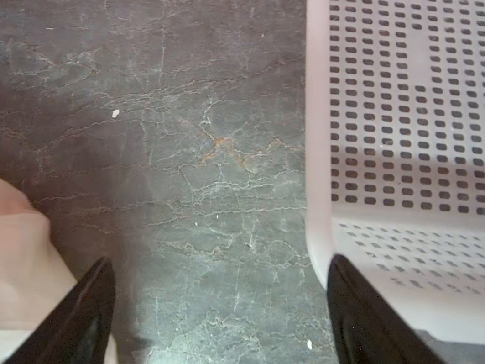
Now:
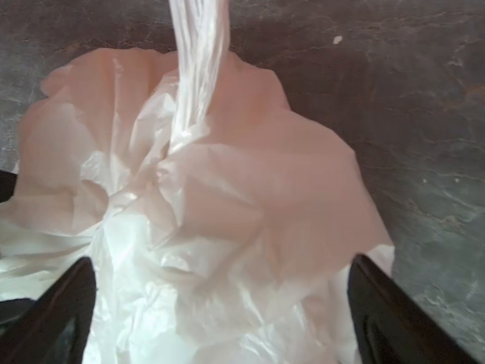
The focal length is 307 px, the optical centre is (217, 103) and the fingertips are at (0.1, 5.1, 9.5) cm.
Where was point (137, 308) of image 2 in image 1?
out of view
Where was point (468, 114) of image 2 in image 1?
[219, 161]
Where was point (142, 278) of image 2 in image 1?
out of view
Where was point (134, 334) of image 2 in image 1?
out of view
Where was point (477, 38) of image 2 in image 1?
[218, 100]
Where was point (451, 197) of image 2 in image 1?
[215, 231]
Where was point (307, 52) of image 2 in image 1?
[90, 129]
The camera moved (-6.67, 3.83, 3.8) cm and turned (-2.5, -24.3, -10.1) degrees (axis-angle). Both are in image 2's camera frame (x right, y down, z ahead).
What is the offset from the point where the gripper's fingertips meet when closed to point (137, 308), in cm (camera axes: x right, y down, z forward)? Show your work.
Match in image 1: out of view, so can't triangulate
Depth ~ 12.7 cm
Right of the camera ~ -3.3 cm
Down from the camera ~ 7.9 cm
From the fingertips = (right, down, depth) - fingertips = (-3.3, 7.9, 12.7) - (0.1, 5.1, 9.5) = (-3.4, 2.8, 3.2) cm
Between the fingers? no
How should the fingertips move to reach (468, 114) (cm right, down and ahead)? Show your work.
Match in image 1: (219, 161)
Lens distortion: small
With the camera's turn undone = (219, 161) rotated by (2.5, 24.3, 10.1) degrees = (346, 163)
Disparity in x = 346 - 468 = -122 px
Pixels from centre = 346 - 217 = 129 px
Depth = (focal length * move right - pixels from centre * move ahead) / disparity = (307 * (-6.67) - 129 * 3.8) / (-122) = (-2047.69 - 490.2) / (-122) = -2537.89 / (-122) = 20.8 cm
Right of the camera = (x - centre x) * depth / focal length = (468 - 217) * 20.8 / 307 = 17.0 cm
Down from the camera = (y - centre y) * depth / focal length = (114 - 103) * 20.8 / 307 = 0.7 cm
From the fingertips = (right, down, depth) - fingertips = (17.0, 0.7, 20.8) - (0.1, 5.1, 9.5) = (16.9, -4.4, 11.3) cm
Between the fingers? no
